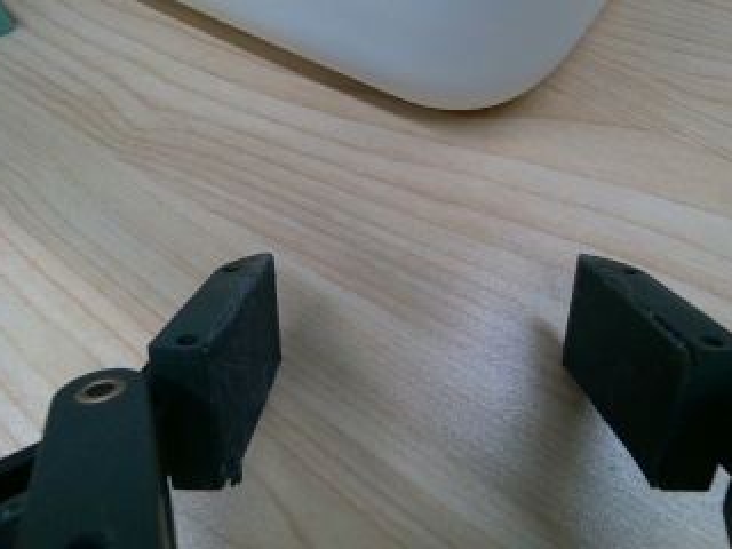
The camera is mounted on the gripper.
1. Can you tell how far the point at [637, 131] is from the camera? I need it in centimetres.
About 13.5 centimetres
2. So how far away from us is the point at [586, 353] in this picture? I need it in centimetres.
About 8.3 centimetres
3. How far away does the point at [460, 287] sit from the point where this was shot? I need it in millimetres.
About 113 millimetres
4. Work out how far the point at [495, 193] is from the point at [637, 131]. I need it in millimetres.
About 47 millimetres
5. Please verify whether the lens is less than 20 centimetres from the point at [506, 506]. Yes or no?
Yes
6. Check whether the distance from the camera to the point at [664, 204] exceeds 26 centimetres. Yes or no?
No
